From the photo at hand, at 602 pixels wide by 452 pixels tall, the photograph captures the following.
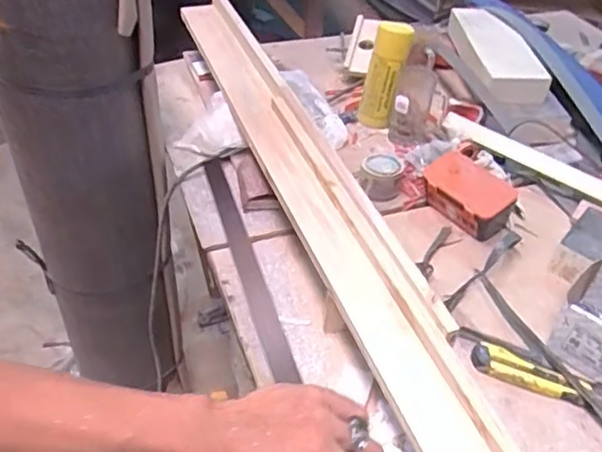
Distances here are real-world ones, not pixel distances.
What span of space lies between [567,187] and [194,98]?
753 mm

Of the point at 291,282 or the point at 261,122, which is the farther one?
the point at 261,122

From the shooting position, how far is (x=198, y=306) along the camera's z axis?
6.011 feet

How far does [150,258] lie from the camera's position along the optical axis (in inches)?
45.01

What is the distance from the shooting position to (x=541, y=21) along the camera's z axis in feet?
4.891

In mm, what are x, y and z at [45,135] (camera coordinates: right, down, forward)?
(-391, -138, 921)

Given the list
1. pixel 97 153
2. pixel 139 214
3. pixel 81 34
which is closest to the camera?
pixel 81 34

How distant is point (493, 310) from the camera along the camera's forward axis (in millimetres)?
867

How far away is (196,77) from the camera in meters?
1.294

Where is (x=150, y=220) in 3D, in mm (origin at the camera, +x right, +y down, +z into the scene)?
(-269, -9, 1082)

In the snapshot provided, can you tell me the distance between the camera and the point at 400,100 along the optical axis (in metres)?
1.061

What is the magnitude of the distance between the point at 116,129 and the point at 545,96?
79.0cm

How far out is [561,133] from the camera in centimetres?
114.6

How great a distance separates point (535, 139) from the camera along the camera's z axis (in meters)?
1.118

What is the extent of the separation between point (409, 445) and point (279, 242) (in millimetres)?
368

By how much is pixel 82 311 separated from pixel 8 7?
62.4cm

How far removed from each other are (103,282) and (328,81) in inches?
24.43

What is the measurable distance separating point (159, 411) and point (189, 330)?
4.616 ft

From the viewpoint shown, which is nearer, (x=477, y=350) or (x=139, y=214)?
(x=477, y=350)

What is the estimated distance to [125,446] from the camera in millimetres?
403

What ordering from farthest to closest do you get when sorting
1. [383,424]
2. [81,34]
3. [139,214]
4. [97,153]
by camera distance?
[139,214]
[97,153]
[81,34]
[383,424]

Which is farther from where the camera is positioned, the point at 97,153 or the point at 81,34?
the point at 97,153

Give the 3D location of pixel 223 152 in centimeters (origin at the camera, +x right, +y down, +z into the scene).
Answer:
(-13.7, -13.0, 106.7)
